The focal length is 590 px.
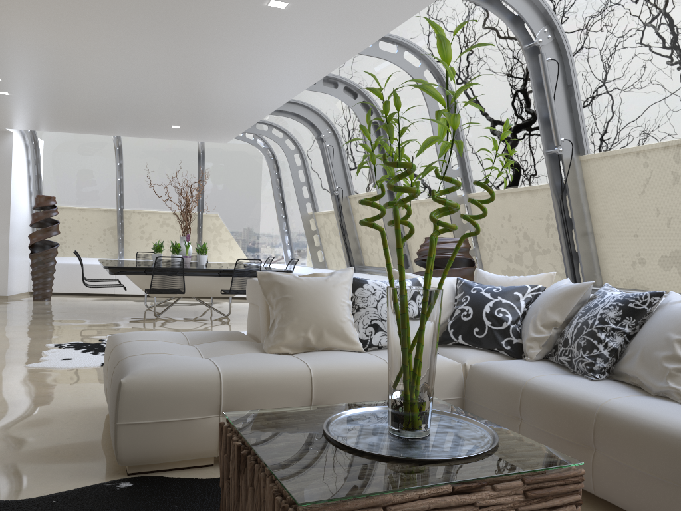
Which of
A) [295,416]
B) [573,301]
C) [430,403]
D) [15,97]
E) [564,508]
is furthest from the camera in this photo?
[15,97]

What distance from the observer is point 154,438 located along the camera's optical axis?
2656 millimetres

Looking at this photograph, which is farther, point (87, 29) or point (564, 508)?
point (87, 29)

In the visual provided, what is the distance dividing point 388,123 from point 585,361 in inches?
66.4

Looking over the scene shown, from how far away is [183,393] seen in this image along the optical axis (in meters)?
2.71

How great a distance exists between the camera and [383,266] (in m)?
8.66

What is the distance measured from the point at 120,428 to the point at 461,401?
180 cm

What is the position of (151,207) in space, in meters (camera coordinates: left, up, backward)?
(3.80, 0.97, -11.83)

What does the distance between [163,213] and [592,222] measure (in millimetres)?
8936

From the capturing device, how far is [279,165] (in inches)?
465

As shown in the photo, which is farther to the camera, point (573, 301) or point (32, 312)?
point (32, 312)

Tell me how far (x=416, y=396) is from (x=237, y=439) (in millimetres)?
645

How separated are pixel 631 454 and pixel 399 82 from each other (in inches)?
211

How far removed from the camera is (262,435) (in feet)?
6.60

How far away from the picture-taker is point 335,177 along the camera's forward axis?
9039 mm

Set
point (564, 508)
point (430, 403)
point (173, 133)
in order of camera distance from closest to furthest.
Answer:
point (564, 508), point (430, 403), point (173, 133)

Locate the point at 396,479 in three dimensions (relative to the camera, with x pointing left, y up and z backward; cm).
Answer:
(-16, -63, -167)

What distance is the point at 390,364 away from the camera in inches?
81.9

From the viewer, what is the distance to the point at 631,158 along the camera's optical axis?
443 centimetres

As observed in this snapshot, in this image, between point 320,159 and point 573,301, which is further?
point 320,159

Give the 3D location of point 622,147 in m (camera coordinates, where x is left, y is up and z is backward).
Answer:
(-2.18, 0.84, -4.56)

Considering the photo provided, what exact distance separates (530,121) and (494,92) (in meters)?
0.54

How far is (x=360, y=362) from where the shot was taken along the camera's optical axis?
124 inches
